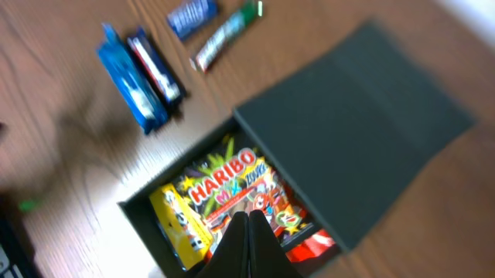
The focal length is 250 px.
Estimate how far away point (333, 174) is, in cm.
29.2
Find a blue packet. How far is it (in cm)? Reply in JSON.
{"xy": [148, 110], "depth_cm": 35.9}
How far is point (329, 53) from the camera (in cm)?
36.7
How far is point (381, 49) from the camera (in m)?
0.357
